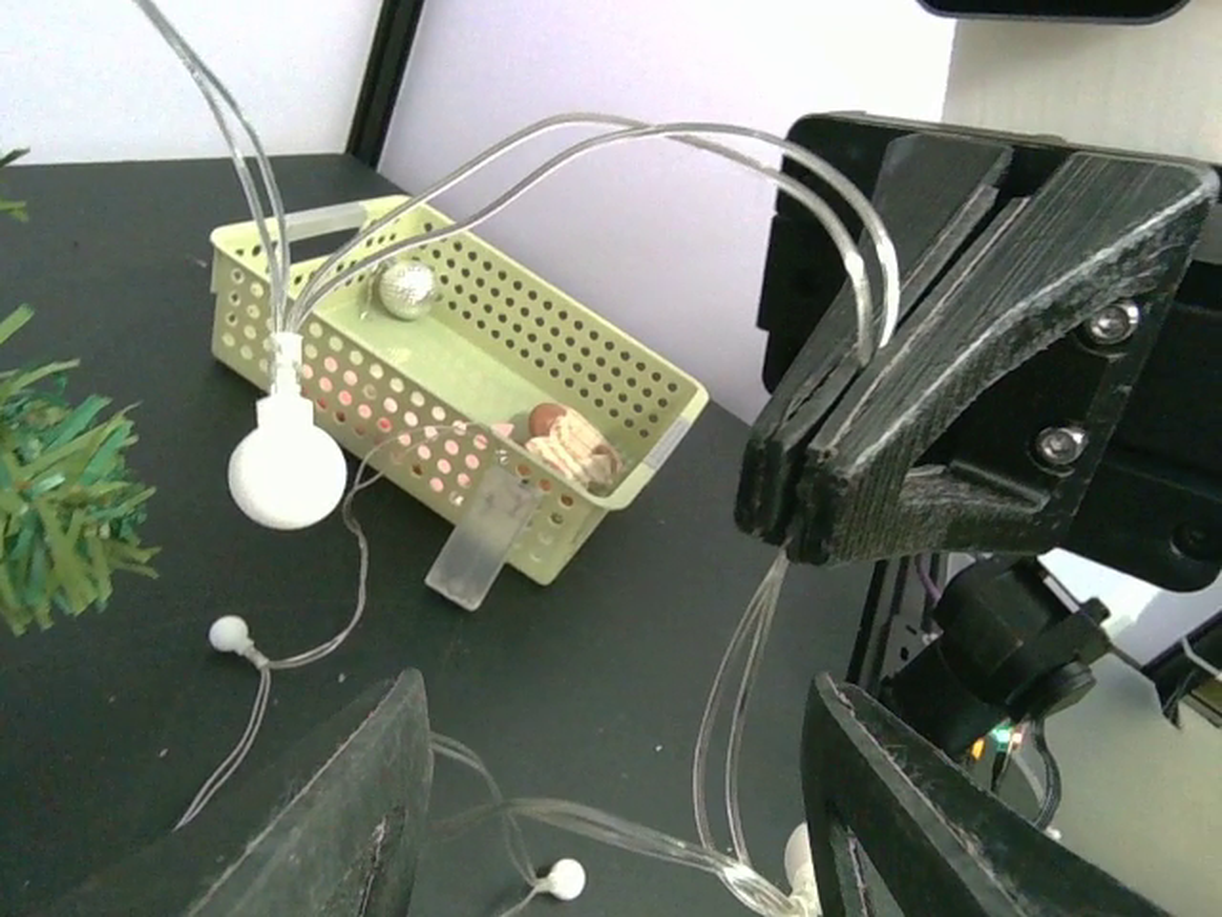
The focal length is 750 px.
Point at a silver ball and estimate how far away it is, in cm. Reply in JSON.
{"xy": [405, 285], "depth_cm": 59.2}
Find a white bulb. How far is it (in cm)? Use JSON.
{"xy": [287, 469], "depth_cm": 10.5}
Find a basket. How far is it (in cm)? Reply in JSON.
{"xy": [503, 344], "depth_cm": 62.6}
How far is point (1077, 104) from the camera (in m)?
0.129
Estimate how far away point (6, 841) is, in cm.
25.7
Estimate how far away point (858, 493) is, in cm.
8.5
